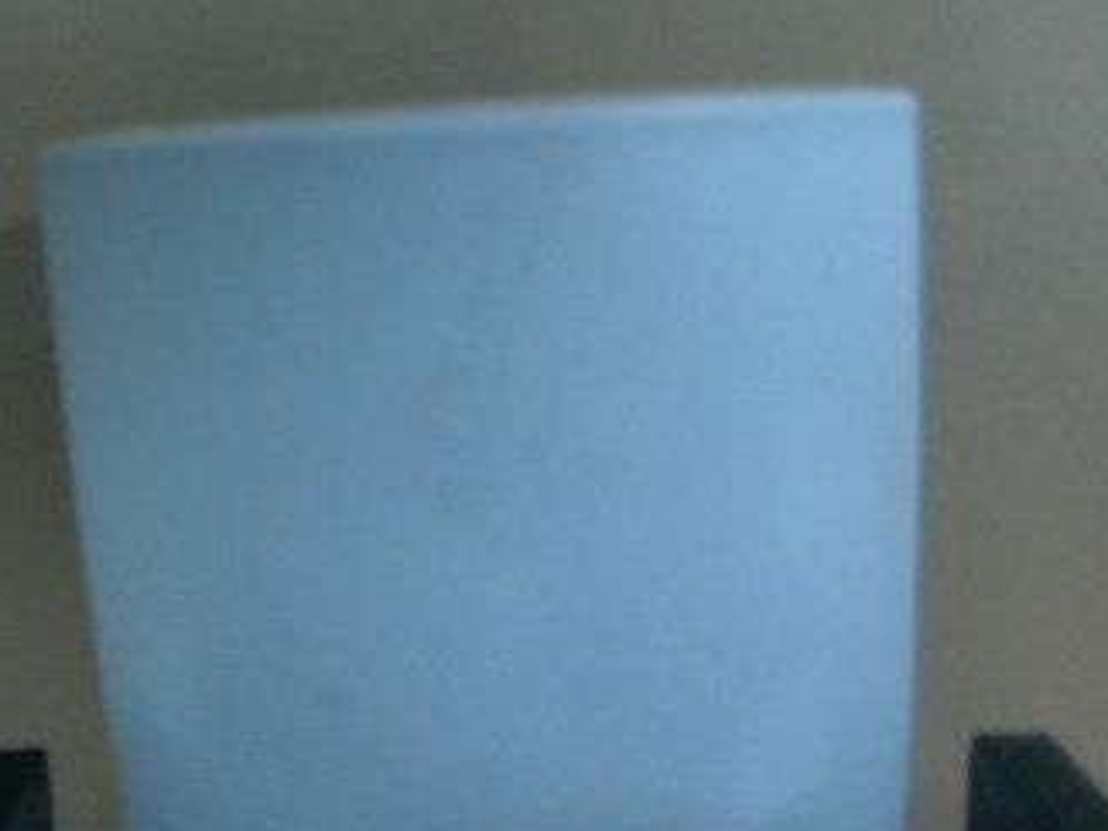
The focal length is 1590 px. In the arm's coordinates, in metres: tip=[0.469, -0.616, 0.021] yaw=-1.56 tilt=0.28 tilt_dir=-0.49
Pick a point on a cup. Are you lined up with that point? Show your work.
Cup: at (494, 418)
Going straight down, the gripper lands at: (501, 789)
Gap right in the picture ~ -0.002 m
Gap up in the picture ~ 0.037 m
Picture right, in the arm's axes = (cos(yaw), sin(yaw)) = (cos(-1.56), sin(-1.56)) = (0.011, -1.000)
Picture up, in the arm's axes = (-sin(yaw), cos(yaw)) = (1.000, 0.011)
Move = gap right * picture right + gap up * picture up = -0.002 * (0.011, -1.000) + 0.037 * (1.000, 0.011) = (0.037, 0.002) m
Target = tip + move = (0.469, -0.616) + (0.037, 0.002) = (0.506, -0.614) m
Length of the move = sqrt(0.037**2 + 0.002**2) = 0.037 m
Lined up (within 0.02 m)? 0.037 >= 0.02, so no
